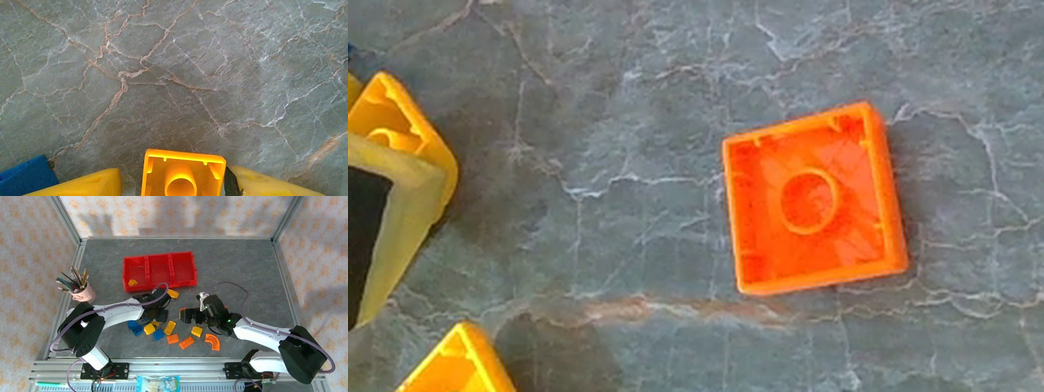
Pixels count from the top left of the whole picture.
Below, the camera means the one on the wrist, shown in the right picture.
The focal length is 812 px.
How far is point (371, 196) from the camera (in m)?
0.163
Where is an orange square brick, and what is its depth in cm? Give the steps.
Location: (811, 198)
Opposite edges: (729, 214), (894, 185)
Size in pixels = sqrt((894 - 729)**2 + (214 - 185)**2) = 168 px
Physical size ~ 3.3 cm
Depth = focal length * physical size / size in pixels = 812 * 3.3 / 168 = 15.9 cm
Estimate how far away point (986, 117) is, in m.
0.156
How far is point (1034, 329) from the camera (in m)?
0.143
